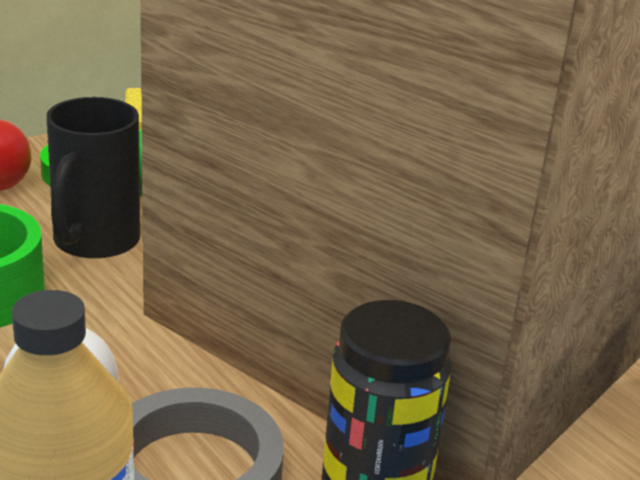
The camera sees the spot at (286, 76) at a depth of twenty-five inches.
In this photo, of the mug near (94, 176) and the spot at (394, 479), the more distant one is the mug near (94, 176).
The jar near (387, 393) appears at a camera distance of twenty-three inches.
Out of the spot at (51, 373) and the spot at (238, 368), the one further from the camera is the spot at (238, 368).
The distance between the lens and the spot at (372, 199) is twenty-four inches.
